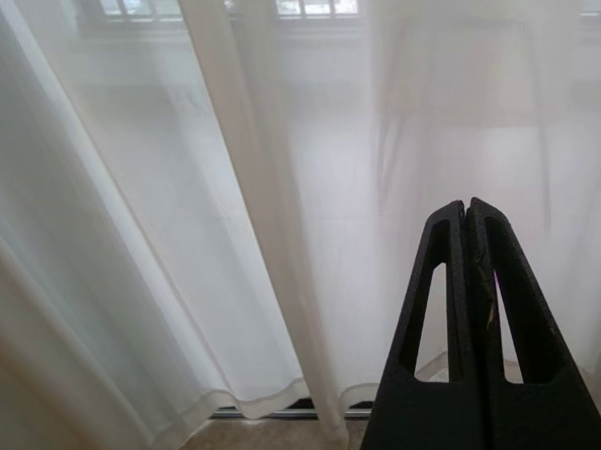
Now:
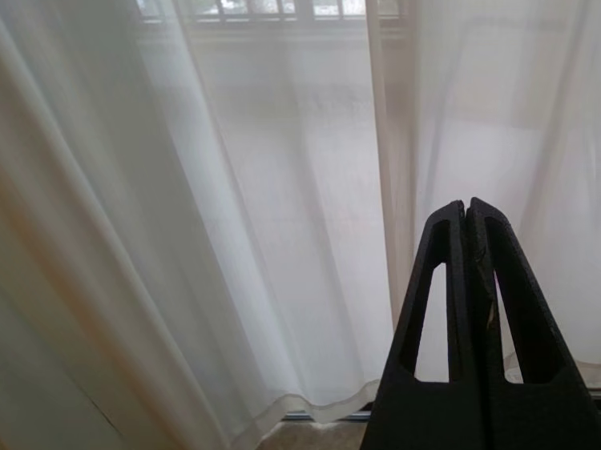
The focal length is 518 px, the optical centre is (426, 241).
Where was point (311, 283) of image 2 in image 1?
[215, 281]
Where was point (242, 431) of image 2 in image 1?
[166, 428]
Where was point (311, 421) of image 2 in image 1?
[241, 418]
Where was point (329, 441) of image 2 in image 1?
[257, 439]
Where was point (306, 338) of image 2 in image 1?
[221, 335]
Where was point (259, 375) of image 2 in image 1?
[180, 372]
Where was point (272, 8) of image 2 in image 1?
[121, 8]
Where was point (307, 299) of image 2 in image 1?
[215, 297]
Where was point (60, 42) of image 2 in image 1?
out of view
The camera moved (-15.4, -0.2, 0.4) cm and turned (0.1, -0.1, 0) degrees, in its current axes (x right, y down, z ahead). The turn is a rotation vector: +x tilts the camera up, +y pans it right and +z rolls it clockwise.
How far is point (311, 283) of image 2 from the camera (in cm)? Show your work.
Same point in image 1: (215, 281)
Lens distortion: small
With the camera's turn undone = (215, 281) rotated by (-0.1, 0.1, 0) degrees = (216, 282)
Disparity in x = 216 - 311 = -95 px
Pixels from centre = 216 - 426 = -210 px
Depth = (focal length * move right - pixels from centre * move ahead) / disparity = (518 * (-15.4) - (-210) * 0.4) / (-95) = (-7977.2 - (-84)) / (-95) = -7893.2 / (-95) = 83.1 cm
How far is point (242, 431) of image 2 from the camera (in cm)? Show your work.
Same point in image 1: (166, 428)
Lens distortion: small
With the camera's turn undone = (166, 428) rotated by (-0.1, 0.1, 0) degrees = (167, 429)
Disparity in x = 167 - 242 = -75 px
Pixels from centre = 167 - 426 = -259 px
Depth = (focal length * move right - pixels from centre * move ahead) / disparity = (518 * (-15.4) - (-259) * 0.4) / (-75) = (-7977.2 - (-103.6)) / (-75) = -7873.6 / (-75) = 105.0 cm
